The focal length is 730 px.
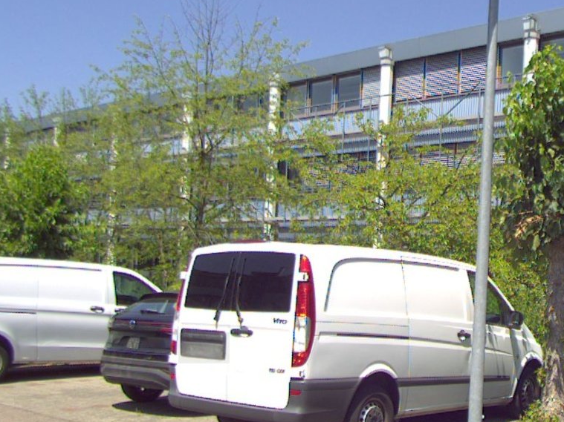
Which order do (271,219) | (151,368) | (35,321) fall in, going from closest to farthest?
(151,368) → (35,321) → (271,219)

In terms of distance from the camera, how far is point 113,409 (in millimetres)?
8653

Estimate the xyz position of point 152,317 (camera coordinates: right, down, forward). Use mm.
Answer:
(-1473, 1206, 8899)

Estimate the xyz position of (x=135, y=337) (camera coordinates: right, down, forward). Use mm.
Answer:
(-1693, 1455, 9033)

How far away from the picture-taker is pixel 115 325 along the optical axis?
363 inches

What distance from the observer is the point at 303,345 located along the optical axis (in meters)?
5.95

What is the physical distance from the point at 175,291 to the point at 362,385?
1948 mm

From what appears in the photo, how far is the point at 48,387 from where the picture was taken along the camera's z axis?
1064 cm

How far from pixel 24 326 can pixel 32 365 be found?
5.00 feet

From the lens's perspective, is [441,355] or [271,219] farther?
[271,219]

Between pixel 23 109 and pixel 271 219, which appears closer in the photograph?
pixel 271 219

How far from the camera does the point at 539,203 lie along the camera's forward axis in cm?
663

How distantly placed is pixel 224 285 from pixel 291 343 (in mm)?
813

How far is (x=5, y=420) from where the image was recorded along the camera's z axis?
27.0 ft

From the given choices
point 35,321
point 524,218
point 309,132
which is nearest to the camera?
point 524,218

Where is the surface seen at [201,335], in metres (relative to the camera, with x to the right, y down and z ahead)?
(-0.70, 1.09, 6.76)

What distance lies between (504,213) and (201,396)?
3425mm

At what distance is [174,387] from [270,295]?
1.46 metres

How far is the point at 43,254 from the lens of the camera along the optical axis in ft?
41.6

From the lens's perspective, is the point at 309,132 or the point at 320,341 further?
the point at 309,132

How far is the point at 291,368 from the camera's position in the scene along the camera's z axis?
6021mm

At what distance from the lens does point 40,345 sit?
12349 mm

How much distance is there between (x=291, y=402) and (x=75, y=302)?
758 centimetres
